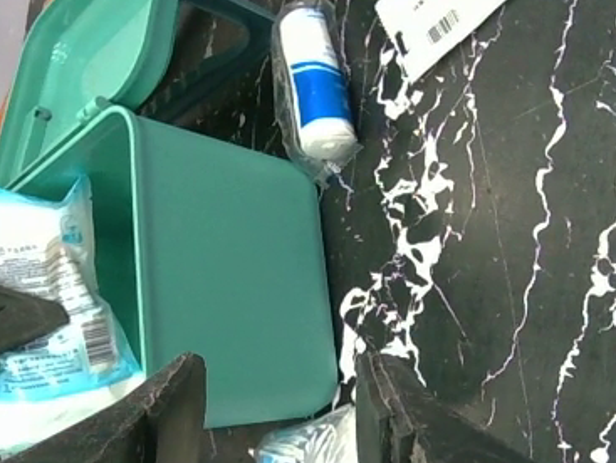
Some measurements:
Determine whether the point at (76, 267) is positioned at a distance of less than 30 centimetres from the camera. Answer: no
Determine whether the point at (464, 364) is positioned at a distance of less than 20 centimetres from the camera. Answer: no
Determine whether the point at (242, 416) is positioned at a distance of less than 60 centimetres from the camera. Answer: yes
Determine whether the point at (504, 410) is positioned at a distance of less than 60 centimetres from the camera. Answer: yes
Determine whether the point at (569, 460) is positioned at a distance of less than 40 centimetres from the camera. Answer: yes
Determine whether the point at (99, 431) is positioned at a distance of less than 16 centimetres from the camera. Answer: yes
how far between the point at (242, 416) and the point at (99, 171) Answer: They're about 16.7 centimetres apart.
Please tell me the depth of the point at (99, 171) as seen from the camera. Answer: The point at (99, 171) sits about 38.5 centimetres away.
